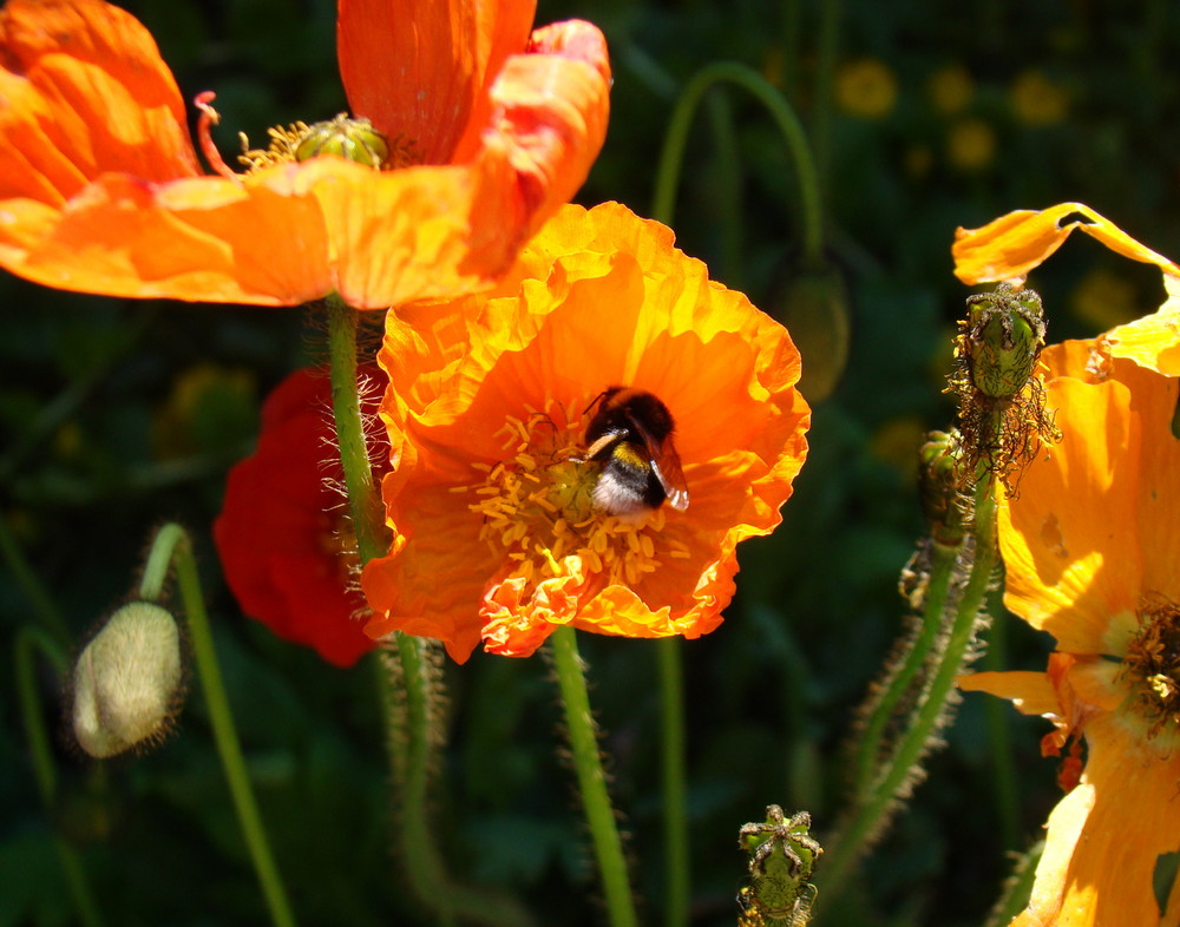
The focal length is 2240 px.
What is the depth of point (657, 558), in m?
0.341
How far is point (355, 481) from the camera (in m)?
0.306
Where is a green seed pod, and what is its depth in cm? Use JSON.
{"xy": [128, 681], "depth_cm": 32.8}
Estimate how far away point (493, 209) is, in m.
0.281
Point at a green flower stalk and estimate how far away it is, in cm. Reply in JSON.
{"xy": [951, 558], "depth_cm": 32.5}
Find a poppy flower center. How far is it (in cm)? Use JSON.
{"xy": [558, 507], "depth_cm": 34.0}
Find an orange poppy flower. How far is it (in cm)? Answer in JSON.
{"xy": [535, 451], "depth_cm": 34.9}
